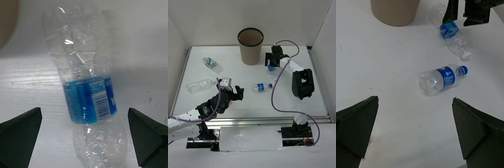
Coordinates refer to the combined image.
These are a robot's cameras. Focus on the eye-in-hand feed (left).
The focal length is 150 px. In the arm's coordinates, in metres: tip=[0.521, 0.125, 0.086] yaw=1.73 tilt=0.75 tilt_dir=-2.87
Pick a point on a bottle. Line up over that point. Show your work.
Bottle: at (88, 104)
Spot straight below the gripper: (85, 109)
Error right in the picture: about 0.004 m
Error up in the picture: about 0.005 m
Picture right, in the arm's axes = (cos(yaw), sin(yaw)) = (cos(1.73), sin(1.73)) = (-0.159, 0.987)
Picture up, in the arm's axes = (-sin(yaw), cos(yaw)) = (-0.987, -0.159)
Move = error right * picture right + error up * picture up = 0.004 * (-0.159, 0.987) + 0.005 * (-0.987, -0.159) = (-0.006, 0.003) m
Target = tip + move = (0.521, 0.125) + (-0.006, 0.003) = (0.515, 0.128) m
Length of the move = sqrt((-0.006)^2 + 0.003^2) = 0.007 m
Lined up already (within 0.02 m)? 0.007 < 0.02, so yes
